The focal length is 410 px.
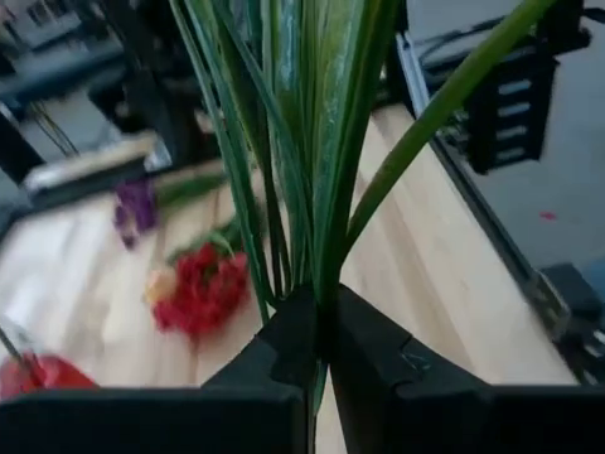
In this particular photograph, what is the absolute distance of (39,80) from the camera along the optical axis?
0.887 metres

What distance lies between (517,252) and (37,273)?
0.645 meters

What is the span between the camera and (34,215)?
727 millimetres

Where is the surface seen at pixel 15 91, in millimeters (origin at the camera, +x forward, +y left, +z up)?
(898, 655, 310)

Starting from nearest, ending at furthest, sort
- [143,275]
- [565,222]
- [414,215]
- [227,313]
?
1. [227,313]
2. [414,215]
3. [143,275]
4. [565,222]

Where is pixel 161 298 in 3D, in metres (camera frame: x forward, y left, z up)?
(0.422, 0.148, -0.075)

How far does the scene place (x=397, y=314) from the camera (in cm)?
38.9

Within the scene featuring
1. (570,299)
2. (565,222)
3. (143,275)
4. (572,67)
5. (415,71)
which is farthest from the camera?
(572,67)

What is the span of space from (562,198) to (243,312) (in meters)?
1.453

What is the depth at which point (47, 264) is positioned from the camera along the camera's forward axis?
61.1 cm

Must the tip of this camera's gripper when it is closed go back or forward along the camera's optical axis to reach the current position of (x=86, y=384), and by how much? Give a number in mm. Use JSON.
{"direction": "forward", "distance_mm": 221}

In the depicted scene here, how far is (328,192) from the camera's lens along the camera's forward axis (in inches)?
3.81

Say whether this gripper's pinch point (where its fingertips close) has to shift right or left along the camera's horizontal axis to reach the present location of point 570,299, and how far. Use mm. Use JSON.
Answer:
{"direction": "right", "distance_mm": 188}

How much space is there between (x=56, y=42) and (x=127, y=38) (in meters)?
0.666

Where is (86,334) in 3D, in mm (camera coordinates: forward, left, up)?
(481, 263, -131)

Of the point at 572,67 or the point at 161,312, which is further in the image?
the point at 572,67

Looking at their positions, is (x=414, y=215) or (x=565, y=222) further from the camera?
(x=565, y=222)

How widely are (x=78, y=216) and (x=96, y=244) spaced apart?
0.358ft

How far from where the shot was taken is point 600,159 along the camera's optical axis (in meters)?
1.570

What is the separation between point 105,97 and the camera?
34.2 centimetres

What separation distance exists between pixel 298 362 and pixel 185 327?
0.390 metres

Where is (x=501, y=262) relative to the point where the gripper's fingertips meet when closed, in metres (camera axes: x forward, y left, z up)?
(0.289, -0.185, -0.014)

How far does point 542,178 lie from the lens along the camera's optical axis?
1.578 metres

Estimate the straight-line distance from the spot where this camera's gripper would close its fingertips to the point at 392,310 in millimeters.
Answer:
302

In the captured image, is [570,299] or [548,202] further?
[548,202]

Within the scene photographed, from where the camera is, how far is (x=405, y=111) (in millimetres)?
635

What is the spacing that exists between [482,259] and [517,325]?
0.077 meters
